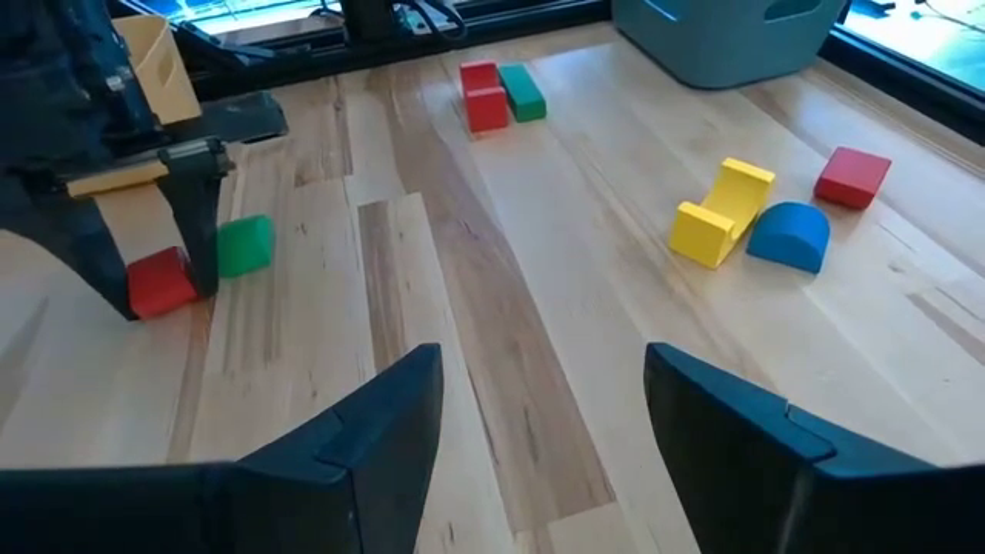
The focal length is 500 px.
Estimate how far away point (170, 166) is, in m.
0.242
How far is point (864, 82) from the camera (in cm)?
39.5
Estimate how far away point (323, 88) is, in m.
0.469
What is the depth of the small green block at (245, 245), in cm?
31.8
